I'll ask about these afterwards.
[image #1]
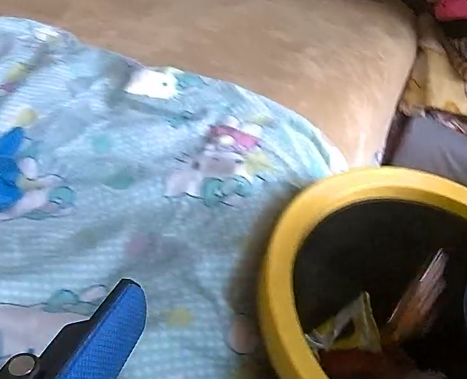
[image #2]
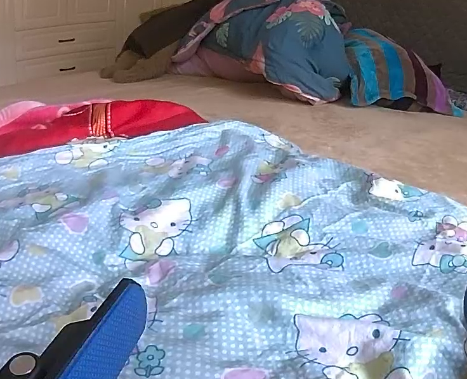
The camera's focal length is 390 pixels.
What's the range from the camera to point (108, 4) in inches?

Depth: 102.2 inches.

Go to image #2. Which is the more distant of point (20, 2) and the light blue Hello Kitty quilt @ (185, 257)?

Point (20, 2) lies farther out.

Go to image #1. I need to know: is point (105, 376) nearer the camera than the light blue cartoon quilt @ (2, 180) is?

Yes.

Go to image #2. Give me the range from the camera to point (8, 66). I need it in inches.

About 90.0 inches.

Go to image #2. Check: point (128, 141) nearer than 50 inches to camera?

Yes.

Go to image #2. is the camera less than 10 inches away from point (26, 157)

No.

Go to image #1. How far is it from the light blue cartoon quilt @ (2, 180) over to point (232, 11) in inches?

Around 25.5 inches.

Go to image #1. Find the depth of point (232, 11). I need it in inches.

Maybe 30.6 inches.

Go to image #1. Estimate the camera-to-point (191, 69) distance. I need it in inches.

20.8 inches.

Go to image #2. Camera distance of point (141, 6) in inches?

It's 108.9 inches away.

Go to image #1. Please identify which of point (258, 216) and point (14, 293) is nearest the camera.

The nearer one is point (14, 293).

